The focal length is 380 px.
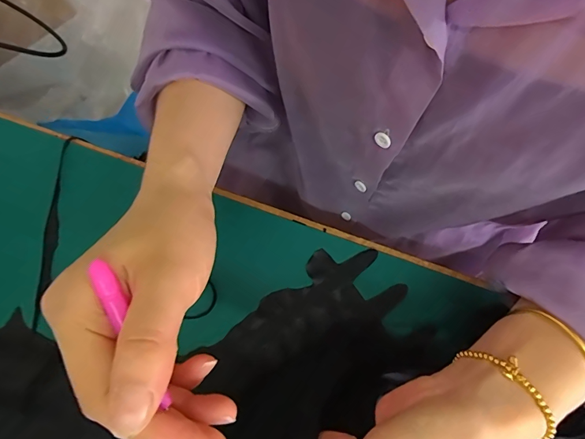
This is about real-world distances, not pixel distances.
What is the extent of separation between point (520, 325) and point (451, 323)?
96 mm

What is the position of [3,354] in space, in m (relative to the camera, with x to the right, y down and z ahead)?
(-0.237, 0.111, 0.315)

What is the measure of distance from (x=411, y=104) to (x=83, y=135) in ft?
2.467

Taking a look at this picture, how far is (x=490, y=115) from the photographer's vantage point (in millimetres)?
192

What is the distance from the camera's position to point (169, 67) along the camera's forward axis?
256 millimetres

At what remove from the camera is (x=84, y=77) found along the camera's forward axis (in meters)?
1.055

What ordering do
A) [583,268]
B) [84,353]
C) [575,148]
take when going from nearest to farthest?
[84,353], [575,148], [583,268]

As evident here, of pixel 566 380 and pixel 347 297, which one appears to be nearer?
pixel 566 380

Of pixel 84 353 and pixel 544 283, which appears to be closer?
pixel 84 353

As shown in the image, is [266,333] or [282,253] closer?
[266,333]

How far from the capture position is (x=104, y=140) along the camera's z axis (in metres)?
0.763

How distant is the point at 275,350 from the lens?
312mm

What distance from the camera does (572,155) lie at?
19.1cm

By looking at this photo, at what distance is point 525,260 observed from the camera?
24.0 centimetres

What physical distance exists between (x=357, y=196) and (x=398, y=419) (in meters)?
0.218

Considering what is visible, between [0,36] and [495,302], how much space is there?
41.92 inches

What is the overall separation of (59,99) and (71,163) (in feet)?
2.766

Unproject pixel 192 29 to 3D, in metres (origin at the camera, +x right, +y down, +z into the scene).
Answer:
(-0.070, -0.132, 0.268)

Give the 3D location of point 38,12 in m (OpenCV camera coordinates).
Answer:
(-0.612, -0.497, 0.925)

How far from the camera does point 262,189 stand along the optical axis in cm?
49.7

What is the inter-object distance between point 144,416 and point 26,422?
0.807 ft

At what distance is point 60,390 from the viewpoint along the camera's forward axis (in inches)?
12.08

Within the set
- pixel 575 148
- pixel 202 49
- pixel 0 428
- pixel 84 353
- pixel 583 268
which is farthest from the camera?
pixel 0 428
